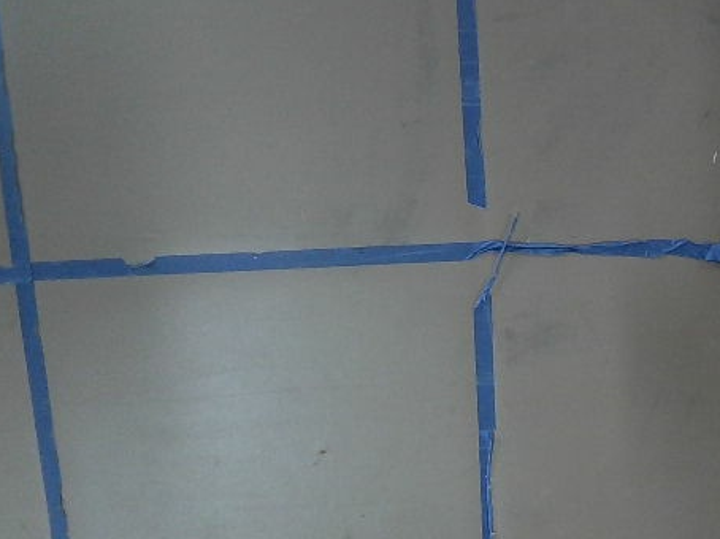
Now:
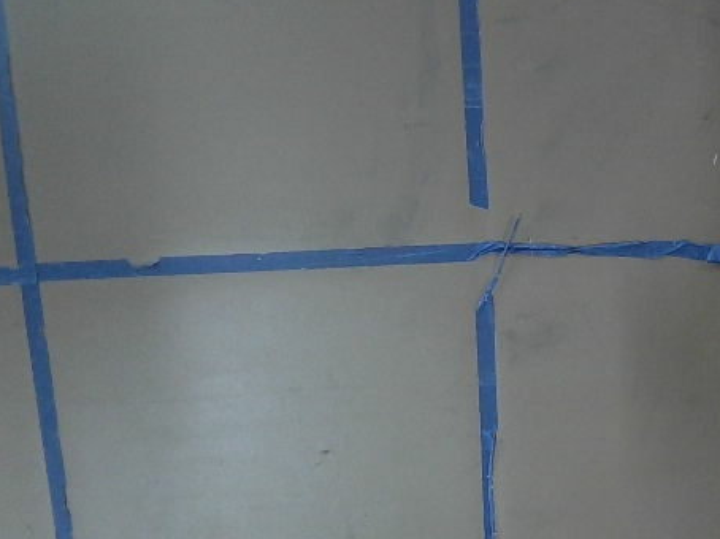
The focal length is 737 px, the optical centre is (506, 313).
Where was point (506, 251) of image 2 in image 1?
[504, 249]
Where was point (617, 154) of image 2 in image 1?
[616, 152]
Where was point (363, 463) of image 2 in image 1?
[361, 463]
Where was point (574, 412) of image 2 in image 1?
[573, 412]
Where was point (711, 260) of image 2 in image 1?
[710, 260]
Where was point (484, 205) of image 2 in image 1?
[482, 203]
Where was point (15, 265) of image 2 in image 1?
[9, 264]
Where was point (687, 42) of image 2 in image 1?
[686, 39]
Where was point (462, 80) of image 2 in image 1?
[459, 77]
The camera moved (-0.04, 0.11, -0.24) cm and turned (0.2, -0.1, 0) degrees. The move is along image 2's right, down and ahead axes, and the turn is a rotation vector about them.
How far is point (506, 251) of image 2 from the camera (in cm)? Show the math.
Match in image 1: (504, 249)
Lens distortion: small
Without the rotation = (504, 249) rotated by (-0.2, 0.1, 0) degrees = (505, 252)
Disparity in x = 505 - 506 = -1 px, too small to triangulate
Depth ≈ 39.8 cm
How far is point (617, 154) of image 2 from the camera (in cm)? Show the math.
Match in image 1: (616, 152)
Lens distortion: small
Without the rotation = (616, 152) rotated by (-0.2, 0.1, 0) degrees = (617, 155)
Disparity in y = 155 - 154 = 1 px, too small to triangulate
Depth ≈ 39.2 cm
